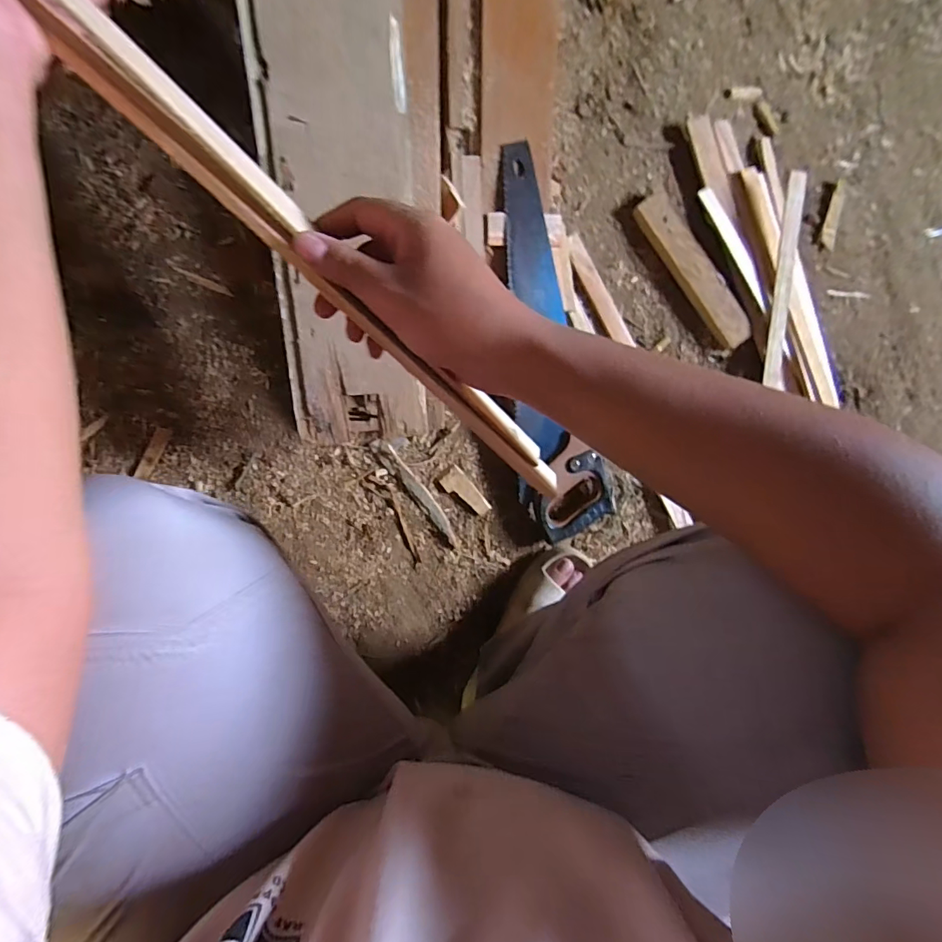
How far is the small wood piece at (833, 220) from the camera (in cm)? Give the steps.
Endpoints: (840, 179), (824, 250)
Real size ≈ 11.8 cm
Size in pixels = √((840 - 824)² + (250 - 179)²) = 73 px
Focal length ≈ 470 px
Distance = focal length × real size / size in pixels = 470 × 11.8 / 73 = 76.0 cm
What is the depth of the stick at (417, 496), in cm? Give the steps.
Endpoints: (379, 442), (459, 544)
Real size ≈ 18.3 cm
Size in pixels = √((459 - 379)² + (544 - 442)²) = 130 px
Distance = focal length × real size / size in pixels = 470 × 18.3 / 130 = 66.2 cm
